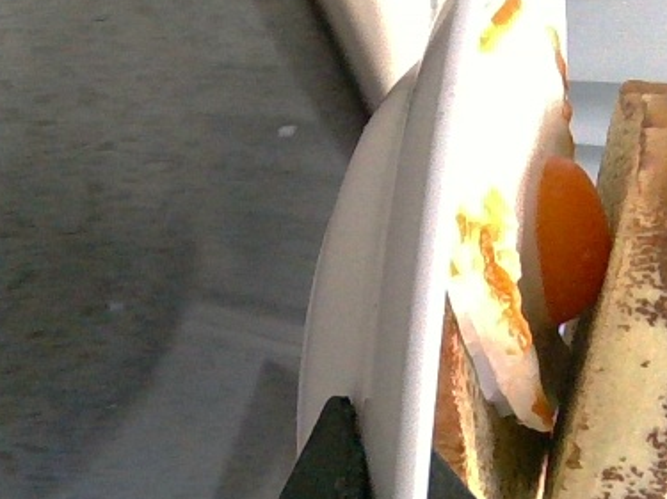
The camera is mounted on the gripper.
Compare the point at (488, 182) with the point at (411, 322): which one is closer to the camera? The point at (411, 322).
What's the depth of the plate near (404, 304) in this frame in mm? Around 76 mm.
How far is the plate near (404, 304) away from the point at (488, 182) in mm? Around 56 mm.
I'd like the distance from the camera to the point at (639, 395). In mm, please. Around 125 mm.
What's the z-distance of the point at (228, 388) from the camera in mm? Around 210 mm.
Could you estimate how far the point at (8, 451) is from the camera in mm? Around 129 mm.
